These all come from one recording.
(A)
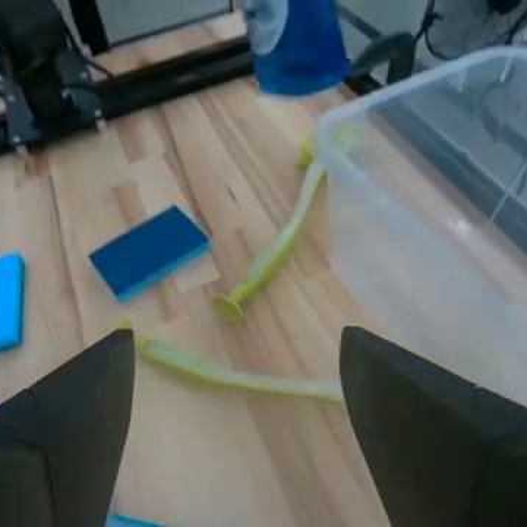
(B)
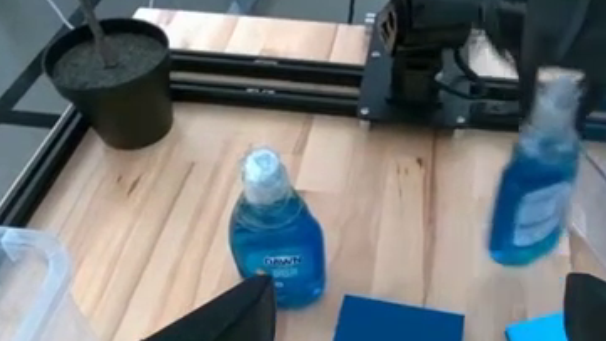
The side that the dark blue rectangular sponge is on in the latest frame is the right.
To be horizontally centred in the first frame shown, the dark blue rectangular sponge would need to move right.
